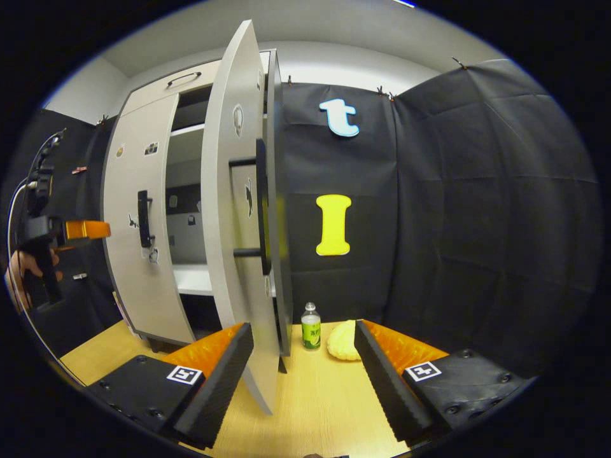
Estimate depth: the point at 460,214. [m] 0.582 m
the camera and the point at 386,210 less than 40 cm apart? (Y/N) N
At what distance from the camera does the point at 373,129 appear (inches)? 31.5 in
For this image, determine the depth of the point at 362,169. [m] 0.784 m
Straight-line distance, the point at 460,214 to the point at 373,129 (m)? 0.562 m
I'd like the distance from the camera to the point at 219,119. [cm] 12.7 cm
